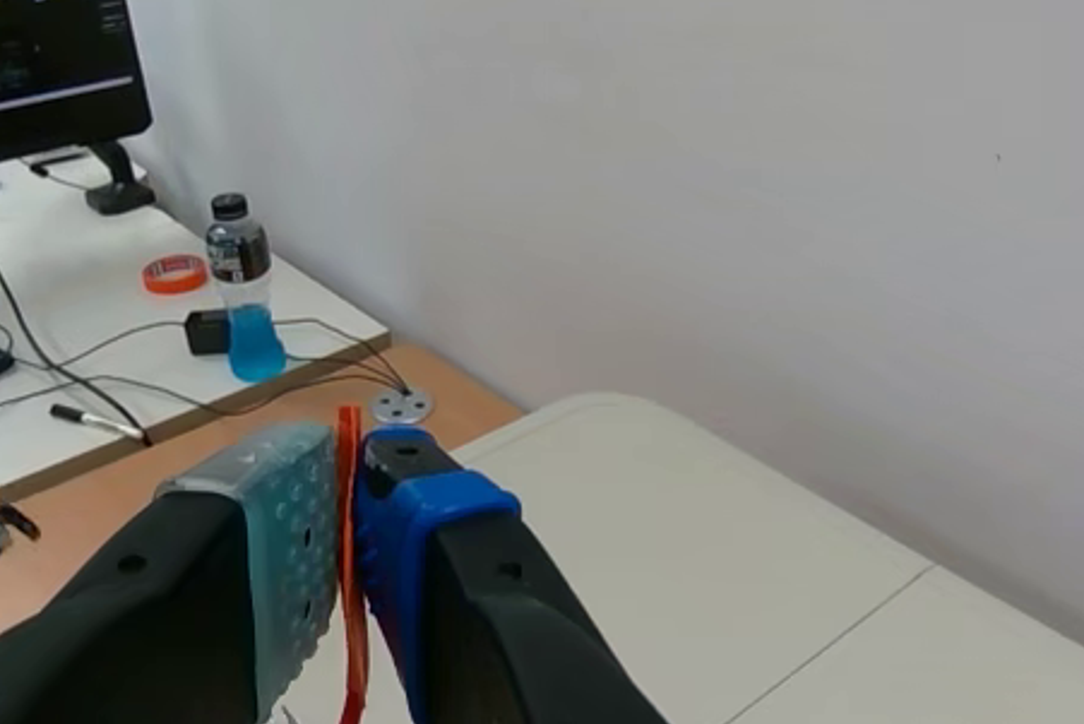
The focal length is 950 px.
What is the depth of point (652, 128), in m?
0.77
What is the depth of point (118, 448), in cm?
107.0
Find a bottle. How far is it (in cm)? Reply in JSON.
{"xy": [236, 239], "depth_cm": 105.7}
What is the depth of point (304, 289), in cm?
135.5
